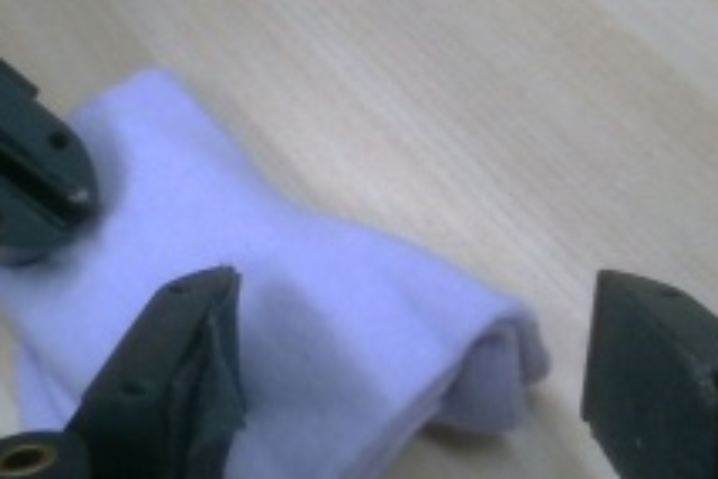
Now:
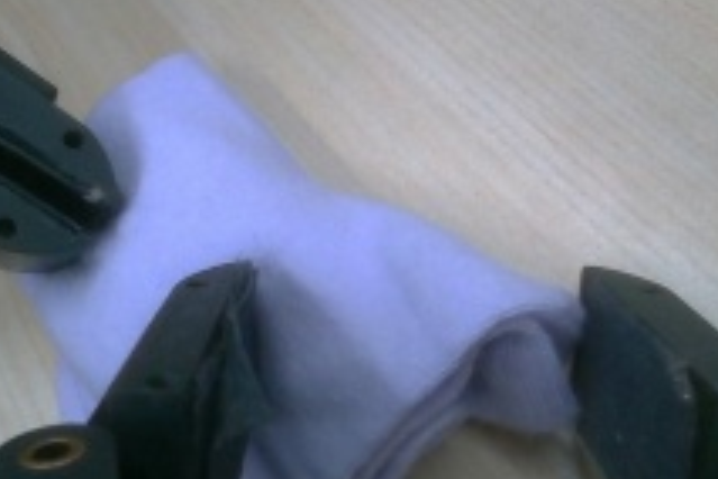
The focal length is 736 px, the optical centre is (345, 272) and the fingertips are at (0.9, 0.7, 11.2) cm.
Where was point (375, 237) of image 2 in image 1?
[357, 251]
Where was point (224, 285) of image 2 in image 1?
[205, 291]
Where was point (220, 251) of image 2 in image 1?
[206, 257]
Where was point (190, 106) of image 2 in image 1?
[170, 118]
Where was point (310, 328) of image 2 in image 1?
[289, 336]
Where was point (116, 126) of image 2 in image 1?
[98, 132]
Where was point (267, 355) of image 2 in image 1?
[245, 362]
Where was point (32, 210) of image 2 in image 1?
[18, 205]
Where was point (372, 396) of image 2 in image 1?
[353, 402]
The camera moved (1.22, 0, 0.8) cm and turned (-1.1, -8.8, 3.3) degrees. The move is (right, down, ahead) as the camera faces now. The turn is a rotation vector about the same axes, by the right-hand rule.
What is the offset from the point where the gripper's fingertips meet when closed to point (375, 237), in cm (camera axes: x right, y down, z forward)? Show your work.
In image 1: (357, 251)
Lens distortion: small
With the camera's turn undone = (357, 251) rotated by (1.1, 8.8, -3.3) degrees = (470, 232)
Parallax in x = 470 − 375 = 95 px
Pixels from centre = 470 − 345 = 125 px
Depth = (focal length × move right − pixels from centre × move ahead) ÷ parallax = (736 × 1.22 − 125 × 0.8) ÷ 95 = (897.92 − 100) ÷ 95 = 797.92 ÷ 95 = 8.4 cm
Right of the camera = (x − centre x) × depth ÷ focal length = (375 − 345) × 8.4 ÷ 736 = 0.3 cm
Down from the camera = (y − centre y) × depth ÷ focal length = (237 − 272) × 8.4 ÷ 736 = -0.4 cm
Offset = (right, down, depth) − fingertips = (0.3, -0.4, 8.4) − (0.9, 0.7, 11.2) = (-0.6, -1.1, -2.8) cm
Between the fingers? no
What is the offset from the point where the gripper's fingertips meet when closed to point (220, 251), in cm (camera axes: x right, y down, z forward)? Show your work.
In image 1: (206, 257)
Lens distortion: small
With the camera's turn undone = (206, 257) rotated by (1.1, 8.8, -3.3) degrees = (320, 248)
Parallax in x = 320 − 220 = 100 px
Pixels from centre = 320 − 345 = -25 px
Depth = (focal length × move right − pixels from centre × move ahead) ÷ parallax = (736 × 1.22 − (-25) × 0.8) ÷ 100 = (897.92 − (-20)) ÷ 100 = 917.92 ÷ 100 = 9.2 cm
Right of the camera = (x − centre x) × depth ÷ focal length = (220 − 345) × 9.2 ÷ 736 = -1.6 cm
Down from the camera = (y − centre y) × depth ÷ focal length = (251 − 272) × 9.2 ÷ 736 = -0.3 cm
Offset = (right, down, depth) − fingertips = (-1.6, -0.3, 9.2) − (0.9, 0.7, 11.2) = (-2.5, -1.0, -2.0) cm
Between the fingers? maybe
